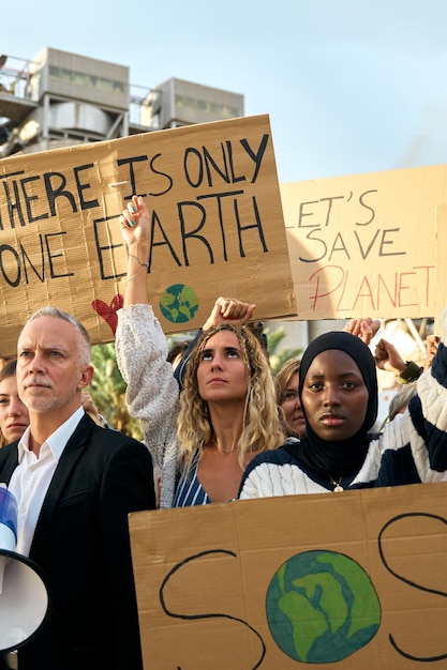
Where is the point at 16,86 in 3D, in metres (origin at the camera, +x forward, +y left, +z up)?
(41.94, 9.52, 11.47)

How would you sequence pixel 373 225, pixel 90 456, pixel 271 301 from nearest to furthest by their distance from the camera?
pixel 90 456 → pixel 271 301 → pixel 373 225

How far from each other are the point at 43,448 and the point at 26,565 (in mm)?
512

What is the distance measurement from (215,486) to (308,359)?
0.66m

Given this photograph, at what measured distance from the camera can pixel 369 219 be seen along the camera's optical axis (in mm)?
4734

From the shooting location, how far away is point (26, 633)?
6.77 ft

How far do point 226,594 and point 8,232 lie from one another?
2565 millimetres

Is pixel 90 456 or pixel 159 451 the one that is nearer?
pixel 90 456

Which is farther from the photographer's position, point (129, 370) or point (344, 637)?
point (129, 370)

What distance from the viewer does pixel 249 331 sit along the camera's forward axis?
3.38 meters

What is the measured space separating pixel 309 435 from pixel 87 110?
133ft

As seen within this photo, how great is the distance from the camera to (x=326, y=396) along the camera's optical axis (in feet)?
7.94

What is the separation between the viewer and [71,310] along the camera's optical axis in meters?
3.86

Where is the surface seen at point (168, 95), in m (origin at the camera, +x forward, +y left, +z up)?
(43.59, 2.61, 11.46)

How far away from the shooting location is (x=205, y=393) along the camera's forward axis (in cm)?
316

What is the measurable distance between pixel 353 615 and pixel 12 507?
2.94 feet

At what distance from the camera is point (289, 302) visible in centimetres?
374

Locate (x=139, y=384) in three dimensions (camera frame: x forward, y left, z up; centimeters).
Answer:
(313, 29, -17)

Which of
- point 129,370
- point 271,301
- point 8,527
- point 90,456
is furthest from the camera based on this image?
point 271,301

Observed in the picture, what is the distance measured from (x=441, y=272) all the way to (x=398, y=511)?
2.35 metres

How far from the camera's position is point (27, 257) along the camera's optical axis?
396 centimetres

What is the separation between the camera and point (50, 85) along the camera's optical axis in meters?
40.8

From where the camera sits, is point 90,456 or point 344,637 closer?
point 344,637
